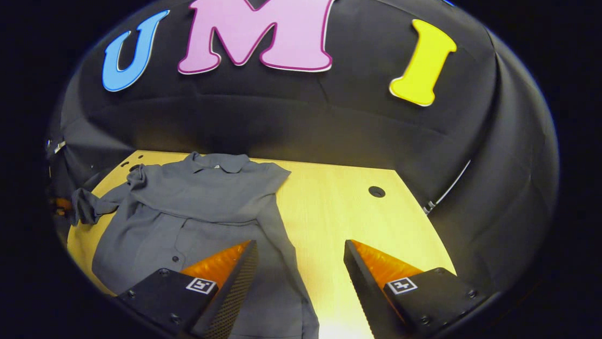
**Question:** In terms of distance to the camera, which is greater: the grey button-up shirt at pixel (198, 209) or the yellow wooden table at pixel (343, 209)?
[A] the grey button-up shirt
[B] the yellow wooden table
**Answer:** B

**Question:** quick check: the spot at (423, 112) or the spot at (221, 219) closer to cam?
[A] the spot at (423, 112)
[B] the spot at (221, 219)
**Answer:** B

**Question:** Let me know the depth of the spot at (281, 92).
[A] 36.6 cm
[B] 15.3 cm
[C] 23.7 cm
**Answer:** A

**Question:** Using depth, how far is the spot at (281, 92) from the yellow wooden table at pixel (343, 209)?
[A] 57.6 cm
[B] 34.7 cm
[C] 95.6 cm
**Answer:** B

**Question:** How far away does the spot at (344, 47) sit from the point where this was shot?
[A] 60.4 cm
[B] 27.7 cm
**Answer:** B

**Question:** Depth reading at the spot at (421, 114)?
[A] 73.9 cm
[B] 40.0 cm
**Answer:** B

**Question:** What distance is there between the spot at (344, 47) and the grey button-up shirt at pixel (198, 209)?
[A] 14.1 cm
[B] 7.4 cm
[C] 50.8 cm
[D] 26.8 cm
**Answer:** C

